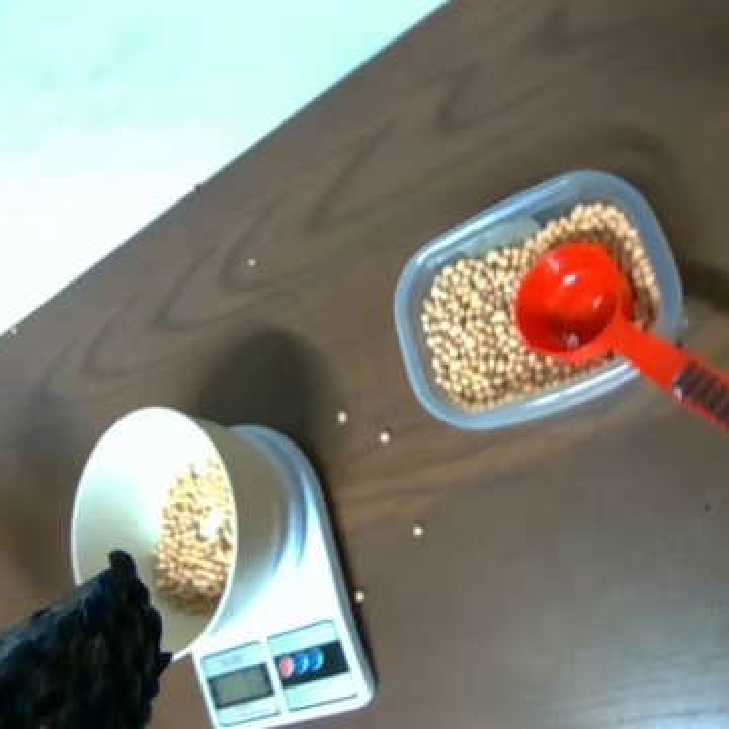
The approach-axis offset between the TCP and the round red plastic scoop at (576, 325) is 11 inches.
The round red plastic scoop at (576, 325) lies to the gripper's right.
